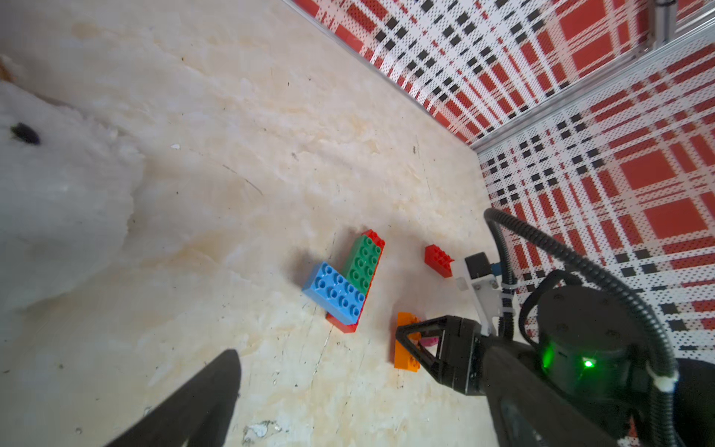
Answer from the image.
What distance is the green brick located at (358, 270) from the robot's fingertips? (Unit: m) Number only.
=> 0.193
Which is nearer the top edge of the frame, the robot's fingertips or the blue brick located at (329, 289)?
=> the blue brick located at (329, 289)
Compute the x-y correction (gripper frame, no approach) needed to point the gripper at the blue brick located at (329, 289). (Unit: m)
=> 0.032 left; 0.083 down
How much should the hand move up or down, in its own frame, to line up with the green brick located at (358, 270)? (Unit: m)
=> 0.090 down
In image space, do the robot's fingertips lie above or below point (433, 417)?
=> above
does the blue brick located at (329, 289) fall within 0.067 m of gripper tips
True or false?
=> false
